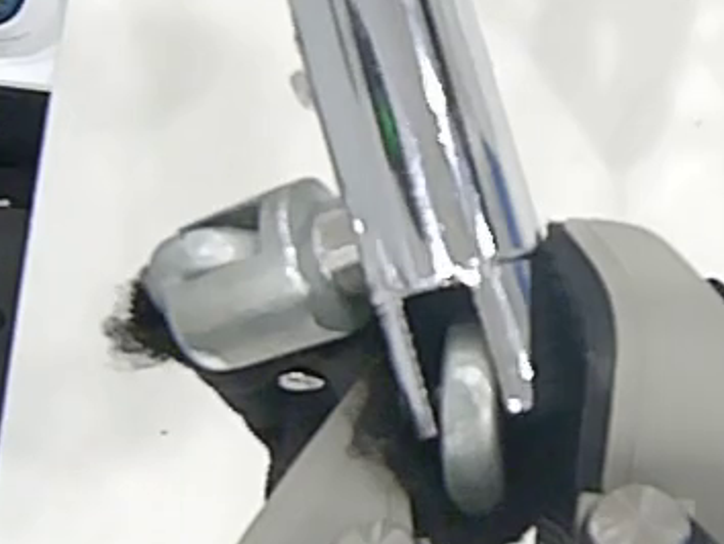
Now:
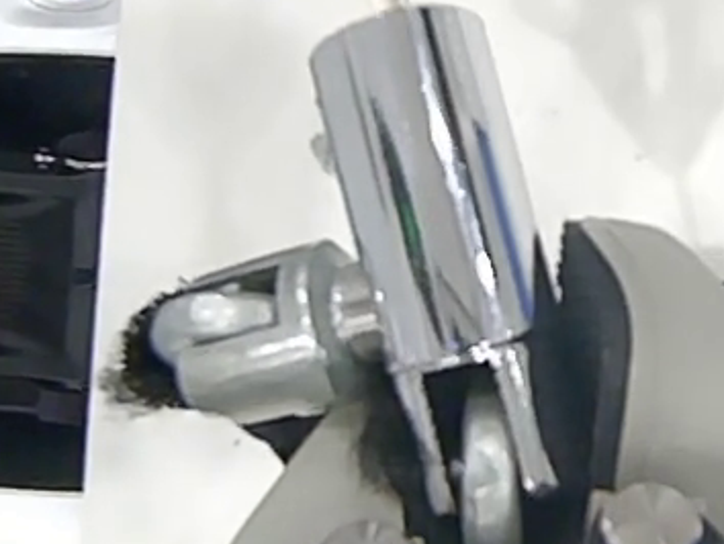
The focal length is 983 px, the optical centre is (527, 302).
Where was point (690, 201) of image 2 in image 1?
[634, 198]
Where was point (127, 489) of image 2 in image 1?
[40, 483]
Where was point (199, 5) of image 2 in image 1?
[148, 3]
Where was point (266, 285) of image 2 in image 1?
moved
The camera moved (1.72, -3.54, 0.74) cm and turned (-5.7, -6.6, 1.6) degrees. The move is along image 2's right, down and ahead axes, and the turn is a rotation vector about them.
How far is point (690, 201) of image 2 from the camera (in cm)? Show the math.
In image 1: (634, 198)
Lens distortion: small
Corrected for the turn = (634, 198) rotated by (5.7, 6.6, -1.6) degrees = (749, 90)
Shift in y = 90 − 201 = -111 px
Pixels from centre = 90 − 302 = -212 px
Depth = (focal length × move down − pixels from centre × move ahead) ÷ shift = (983 × (-3.54) − (-212) × 0.74) ÷ (-111) = (-3479.82 − (-156.88)) ÷ (-111) = -3322.94 ÷ (-111) = 29.9 cm
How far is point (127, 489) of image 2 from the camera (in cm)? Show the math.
In image 1: (40, 483)
Lens distortion: small
Corrected for the turn = (40, 483) rotated by (5.7, 6.6, -1.6) degrees = (183, 388)
Shift in y = 388 − 489 = -101 px
Pixels from centre = 388 − 302 = 86 px
Depth = (focal length × move down − pixels from centre × move ahead) ÷ shift = (983 × (-3.54) − 86 × 0.74) ÷ (-101) = (-3479.82 − 63.64) ÷ (-101) = -3543.46 ÷ (-101) = 35.1 cm
